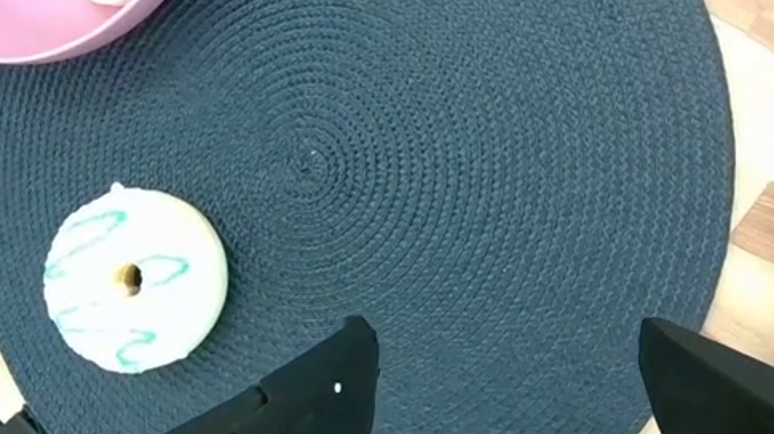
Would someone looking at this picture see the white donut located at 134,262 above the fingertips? Yes.
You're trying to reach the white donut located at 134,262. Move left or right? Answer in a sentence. Relative to my fingers, the white donut located at 134,262 is on my left.
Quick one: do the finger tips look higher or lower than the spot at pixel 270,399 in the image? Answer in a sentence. The finger tips are higher in the image.
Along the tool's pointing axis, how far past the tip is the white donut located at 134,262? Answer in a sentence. Looking down the gripper's axis, the fingertips are behind the white donut located at 134,262 by 0.115 meters.
